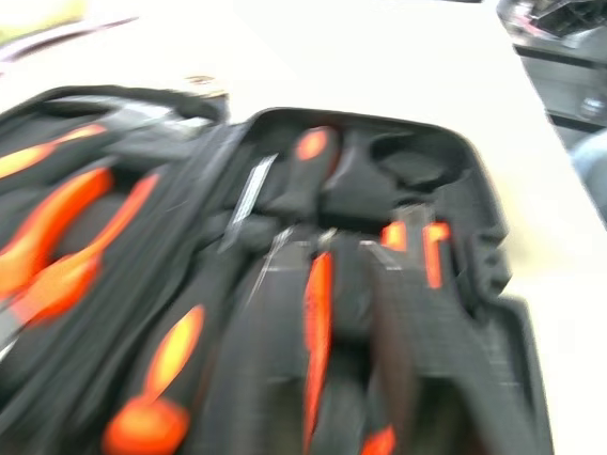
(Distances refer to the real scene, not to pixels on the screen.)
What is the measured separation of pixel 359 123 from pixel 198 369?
180 millimetres

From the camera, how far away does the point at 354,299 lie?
0.535 ft

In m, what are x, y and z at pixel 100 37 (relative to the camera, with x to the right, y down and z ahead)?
(-0.213, -0.200, 0.444)

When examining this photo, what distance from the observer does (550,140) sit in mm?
317

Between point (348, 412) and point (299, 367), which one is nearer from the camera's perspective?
point (299, 367)

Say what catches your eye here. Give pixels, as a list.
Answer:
- tools [318, 310]

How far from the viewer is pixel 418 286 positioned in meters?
0.077

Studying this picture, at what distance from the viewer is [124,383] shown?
0.440 ft

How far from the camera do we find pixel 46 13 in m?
0.404

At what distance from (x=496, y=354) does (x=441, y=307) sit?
9.0 cm

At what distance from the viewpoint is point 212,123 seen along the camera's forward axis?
263mm

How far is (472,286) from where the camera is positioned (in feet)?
0.547

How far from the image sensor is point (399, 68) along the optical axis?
1.334ft

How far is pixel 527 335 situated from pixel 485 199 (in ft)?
0.265

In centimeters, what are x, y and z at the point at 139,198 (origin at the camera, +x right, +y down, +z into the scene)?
(-7.7, -1.4, 19.8)

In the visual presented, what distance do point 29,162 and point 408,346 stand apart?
21.5 cm

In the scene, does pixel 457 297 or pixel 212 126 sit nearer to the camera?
pixel 457 297

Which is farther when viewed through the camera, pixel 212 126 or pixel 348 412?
pixel 212 126
